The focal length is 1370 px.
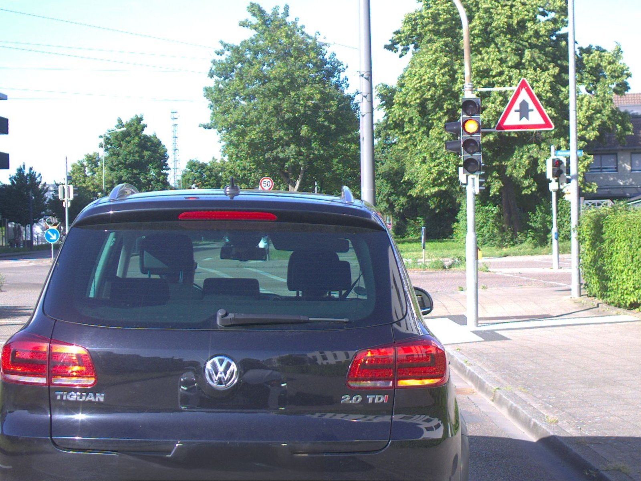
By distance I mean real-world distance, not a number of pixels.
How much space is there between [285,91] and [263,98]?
144 centimetres

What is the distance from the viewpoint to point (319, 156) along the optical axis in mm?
69197

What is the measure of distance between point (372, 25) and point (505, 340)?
35.4m

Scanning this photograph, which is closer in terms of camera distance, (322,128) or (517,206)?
(517,206)

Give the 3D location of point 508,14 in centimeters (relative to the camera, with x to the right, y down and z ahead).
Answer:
(675, -804, 4915)

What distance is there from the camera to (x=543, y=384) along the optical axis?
1242 centimetres

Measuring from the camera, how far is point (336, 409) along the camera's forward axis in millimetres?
4656

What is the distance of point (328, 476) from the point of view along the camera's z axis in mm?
4633

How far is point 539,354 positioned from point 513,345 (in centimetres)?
152

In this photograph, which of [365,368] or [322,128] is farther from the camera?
[322,128]

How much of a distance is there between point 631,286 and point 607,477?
13230 mm

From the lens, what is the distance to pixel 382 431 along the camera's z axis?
4.72 meters

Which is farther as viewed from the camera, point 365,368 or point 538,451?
point 538,451

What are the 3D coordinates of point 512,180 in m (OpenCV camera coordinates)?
(6.93, -2.17, 49.74)

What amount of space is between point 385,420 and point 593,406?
6.46m

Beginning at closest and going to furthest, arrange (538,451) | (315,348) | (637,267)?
(315,348) < (538,451) < (637,267)

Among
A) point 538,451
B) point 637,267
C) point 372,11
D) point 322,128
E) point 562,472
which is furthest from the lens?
point 322,128

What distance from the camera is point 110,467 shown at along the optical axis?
4640 mm

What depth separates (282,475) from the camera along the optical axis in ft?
15.6

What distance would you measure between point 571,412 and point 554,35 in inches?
1675

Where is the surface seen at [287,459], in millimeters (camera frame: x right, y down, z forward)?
(-111, 734, 4630)

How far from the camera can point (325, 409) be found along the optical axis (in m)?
4.69

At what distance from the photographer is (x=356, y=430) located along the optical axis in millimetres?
4704
